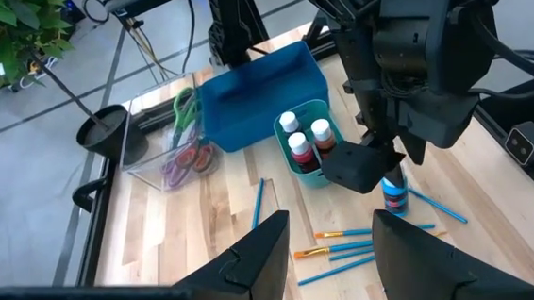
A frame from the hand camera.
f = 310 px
[request] my fingertips and the small teal tub at (x=314, y=178): how far apart? In centimetres, please. Tell me briefly.
[reply] approx 37.4 centimetres
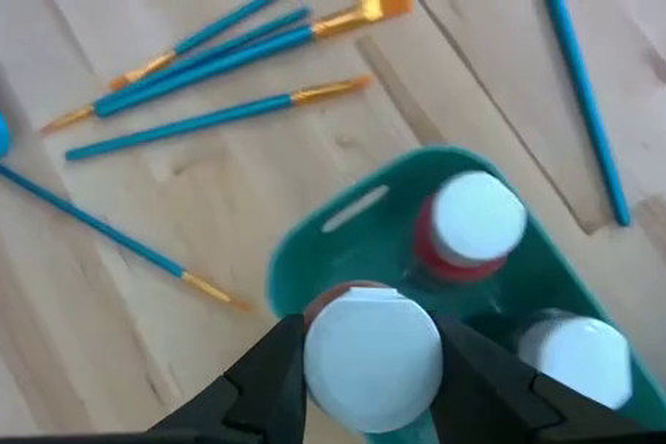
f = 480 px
[request] my fingertips and the white-capped paint tube at (x=374, y=357): how far apart? In centimetres, please. Tell me briefly.
[reply] approx 1.7 centimetres
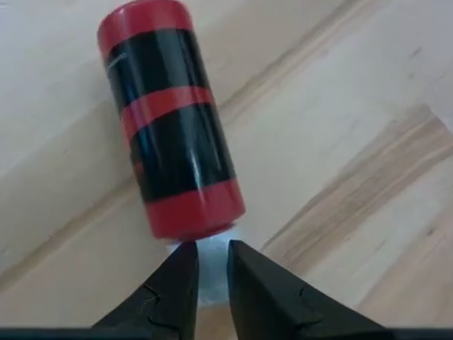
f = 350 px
[request] my fingertips and the red-and-black paint tube at (x=172, y=118): how far apart? In centimetres, please. Tell me briefly.
[reply] approx 4.4 centimetres
